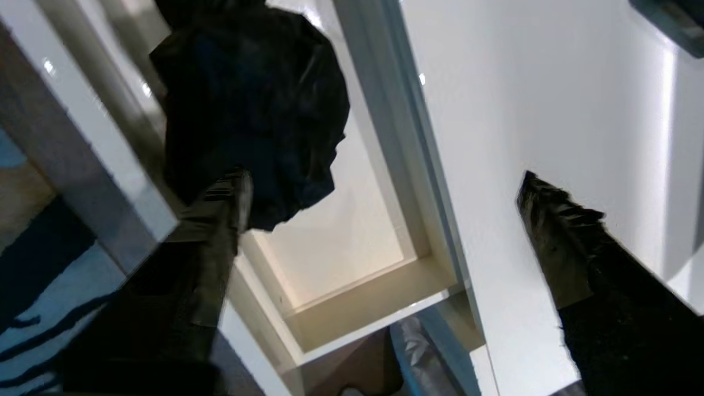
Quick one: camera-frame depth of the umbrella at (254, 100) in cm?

26.0 cm

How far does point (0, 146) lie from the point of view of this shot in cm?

56.0 cm

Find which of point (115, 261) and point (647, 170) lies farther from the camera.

point (115, 261)

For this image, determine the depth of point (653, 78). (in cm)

30.1 cm

